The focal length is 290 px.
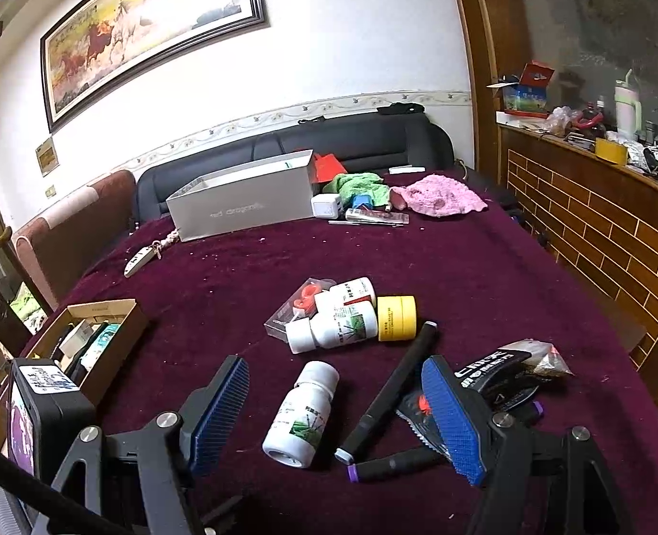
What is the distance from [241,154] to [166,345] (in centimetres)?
134.9

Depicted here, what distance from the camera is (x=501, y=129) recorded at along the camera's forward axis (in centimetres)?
107.5

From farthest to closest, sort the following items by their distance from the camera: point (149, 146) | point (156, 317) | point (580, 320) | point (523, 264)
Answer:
point (149, 146), point (156, 317), point (523, 264), point (580, 320)

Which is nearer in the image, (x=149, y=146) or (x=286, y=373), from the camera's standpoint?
(x=286, y=373)

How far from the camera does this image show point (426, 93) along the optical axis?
1.444 meters

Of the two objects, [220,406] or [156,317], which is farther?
[156,317]

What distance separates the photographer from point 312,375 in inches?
8.01

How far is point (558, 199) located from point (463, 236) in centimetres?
69.7

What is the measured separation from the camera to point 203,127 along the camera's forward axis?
1.520 m

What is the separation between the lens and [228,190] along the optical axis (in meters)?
0.488

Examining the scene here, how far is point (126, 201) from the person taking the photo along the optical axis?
1.519 m

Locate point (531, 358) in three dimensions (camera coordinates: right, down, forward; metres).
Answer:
(0.136, 0.059, 0.157)

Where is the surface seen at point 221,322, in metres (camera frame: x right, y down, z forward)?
(-0.123, 0.062, 0.318)

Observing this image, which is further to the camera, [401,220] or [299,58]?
[299,58]

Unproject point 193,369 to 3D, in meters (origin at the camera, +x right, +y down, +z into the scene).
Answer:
(-0.136, 0.100, 0.261)

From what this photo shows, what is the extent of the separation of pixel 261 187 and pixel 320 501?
1.513 ft

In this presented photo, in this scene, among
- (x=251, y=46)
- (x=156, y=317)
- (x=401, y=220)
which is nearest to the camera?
(x=156, y=317)

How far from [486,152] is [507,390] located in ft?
5.111

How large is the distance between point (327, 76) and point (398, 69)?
1.337 feet

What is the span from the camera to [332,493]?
147mm

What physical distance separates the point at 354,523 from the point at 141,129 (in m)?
2.102

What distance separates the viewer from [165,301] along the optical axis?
1.236 feet

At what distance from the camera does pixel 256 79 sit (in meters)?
1.399
